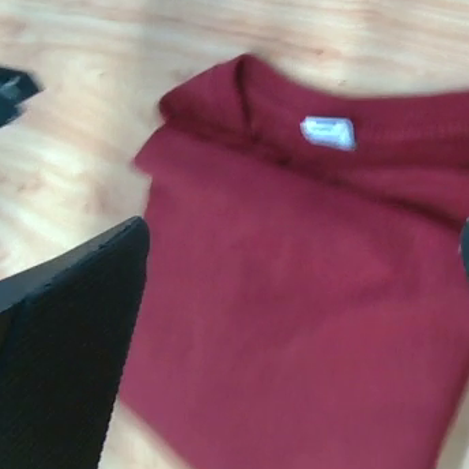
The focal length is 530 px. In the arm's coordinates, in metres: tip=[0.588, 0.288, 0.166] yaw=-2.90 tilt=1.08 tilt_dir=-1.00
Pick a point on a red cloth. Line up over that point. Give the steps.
Red cloth: at (306, 346)
Spot straight below the gripper: (433, 229)
Gap right in the picture ≈ -0.067 m
Gap up in the picture ≈ -0.060 m
Picture right, in the arm's axes = (cos(yaw), sin(yaw)) = (cos(-2.90), sin(-2.90)) = (-0.971, -0.239)
Picture up, in the arm's axes = (-sin(yaw), cos(yaw)) = (0.239, -0.971)
Move = gap right × picture right + gap up × picture up = -0.067 × (-0.971, -0.239) + (-0.060) × (0.239, -0.971) = (0.051, 0.074) m
New position = tip + move = (0.588, 0.288) + (0.051, 0.074) = (0.639, 0.362) m
Distance to move = √(0.051² + 0.074²) = 0.090 m
Lined up already (within 0.02 m)? 0.090 ≥ 0.02, so no
